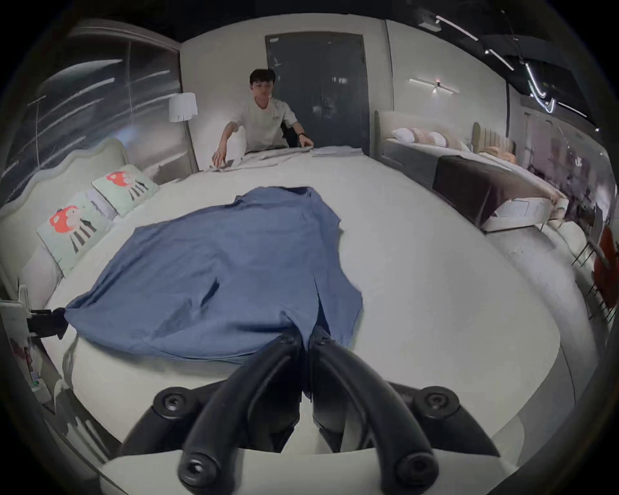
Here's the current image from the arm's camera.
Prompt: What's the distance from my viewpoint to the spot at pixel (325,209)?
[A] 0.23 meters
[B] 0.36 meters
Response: [B]

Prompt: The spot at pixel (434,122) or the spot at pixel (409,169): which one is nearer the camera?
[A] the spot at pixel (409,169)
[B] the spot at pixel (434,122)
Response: [A]

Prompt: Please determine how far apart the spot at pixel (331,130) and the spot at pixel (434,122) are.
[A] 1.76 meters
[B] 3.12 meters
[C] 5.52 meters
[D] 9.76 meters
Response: [A]

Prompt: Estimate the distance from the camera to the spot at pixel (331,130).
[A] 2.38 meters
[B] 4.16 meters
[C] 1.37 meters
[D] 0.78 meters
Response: [A]

